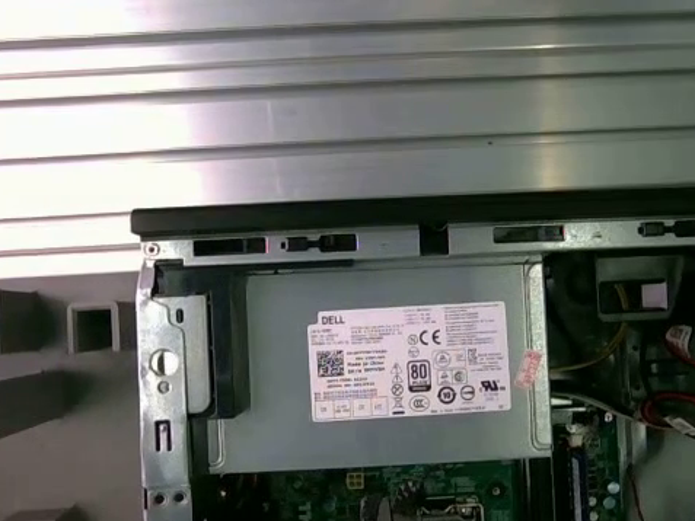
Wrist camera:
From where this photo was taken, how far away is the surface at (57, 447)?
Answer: 14.3 in
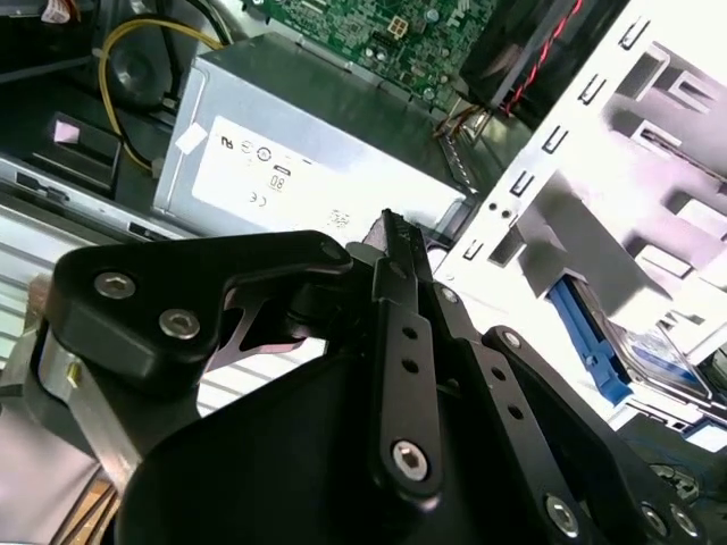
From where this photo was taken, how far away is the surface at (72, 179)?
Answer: 8.3 in
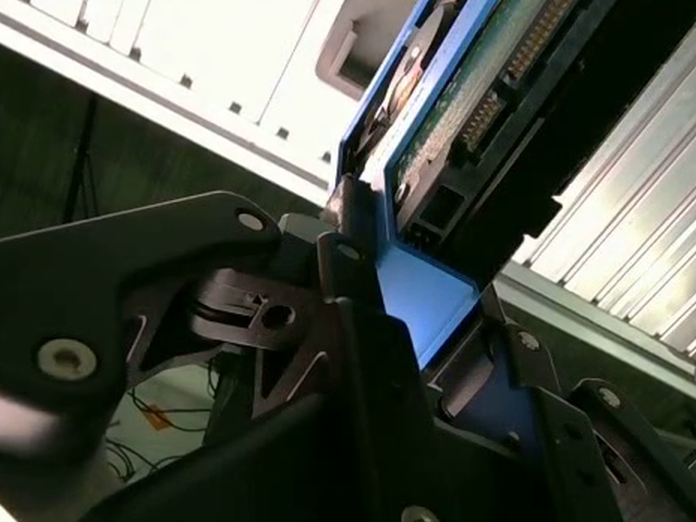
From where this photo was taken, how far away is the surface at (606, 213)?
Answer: 19.3 in
